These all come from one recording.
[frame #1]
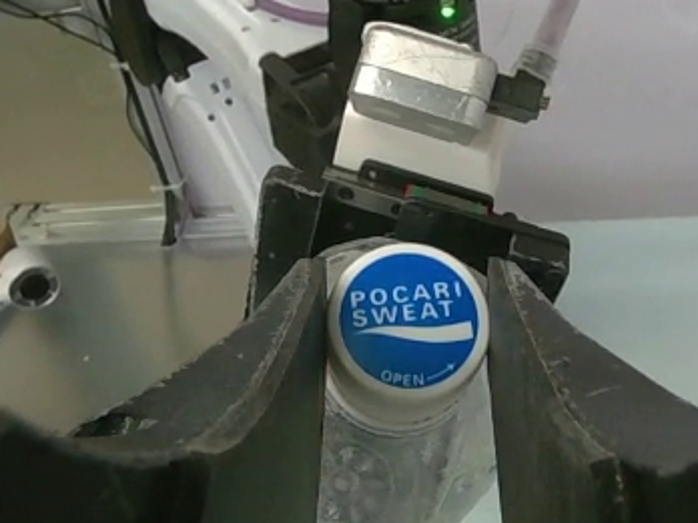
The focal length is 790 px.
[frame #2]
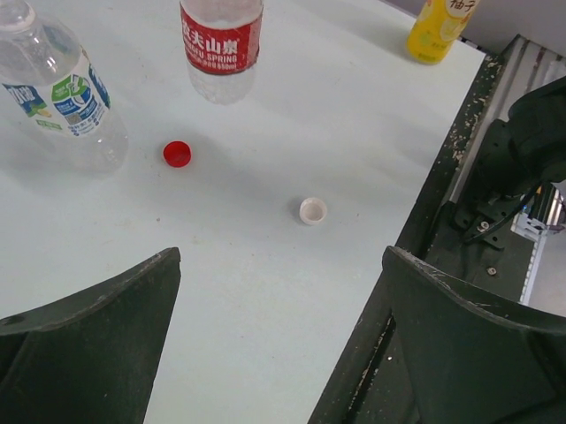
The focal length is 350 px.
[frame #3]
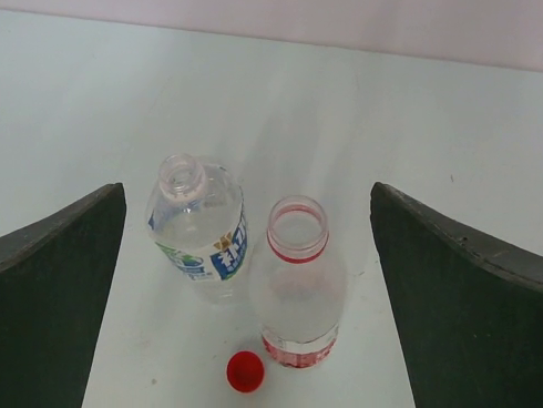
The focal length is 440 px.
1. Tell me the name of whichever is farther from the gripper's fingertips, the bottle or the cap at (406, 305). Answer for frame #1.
The bottle.
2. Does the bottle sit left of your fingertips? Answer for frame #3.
Yes.
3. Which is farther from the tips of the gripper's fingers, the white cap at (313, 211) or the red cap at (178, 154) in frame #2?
The red cap.
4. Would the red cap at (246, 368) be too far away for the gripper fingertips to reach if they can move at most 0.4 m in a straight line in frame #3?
No.
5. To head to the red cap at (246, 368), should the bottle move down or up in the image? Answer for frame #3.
Down.
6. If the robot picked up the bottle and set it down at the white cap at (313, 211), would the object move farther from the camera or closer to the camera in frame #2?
Farther.
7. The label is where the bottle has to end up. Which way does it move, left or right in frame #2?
Right.
